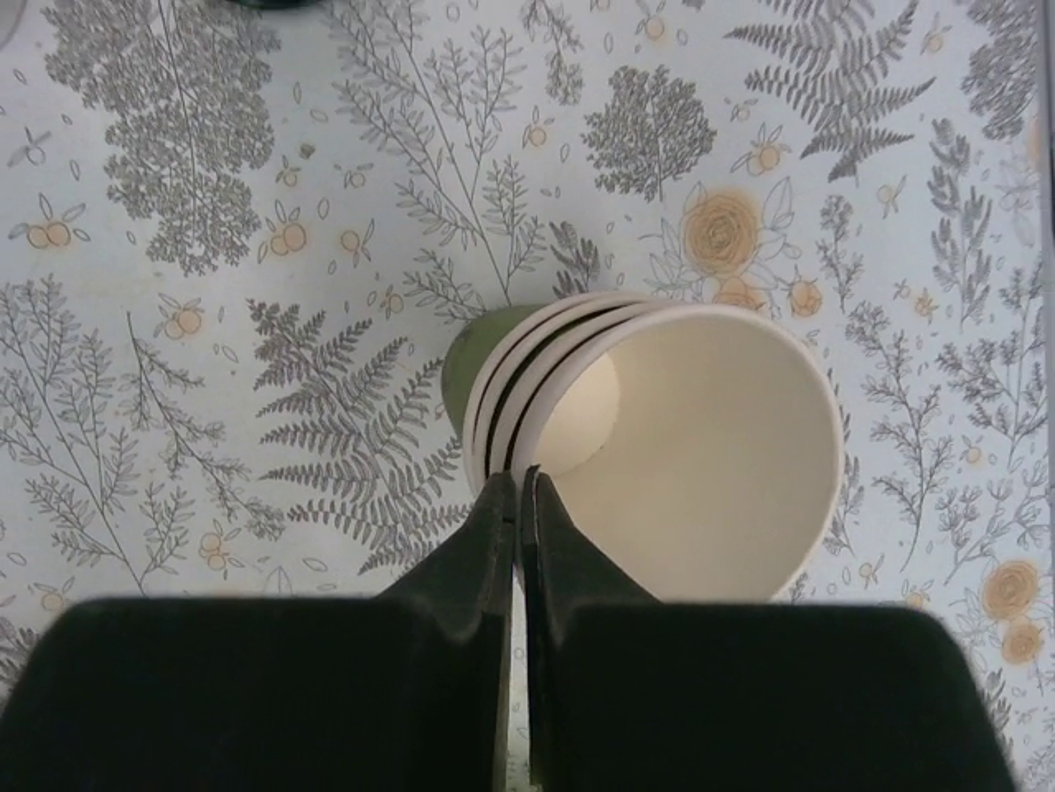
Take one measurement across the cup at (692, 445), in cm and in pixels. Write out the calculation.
Physical span ≈ 9.3 cm
Edges: (517, 343), (827, 525)
Span in the image = √((827 − 517)² + (525 − 343)²) = 359 px
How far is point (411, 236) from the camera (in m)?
0.294
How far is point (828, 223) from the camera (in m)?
0.325
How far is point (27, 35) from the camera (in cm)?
25.5
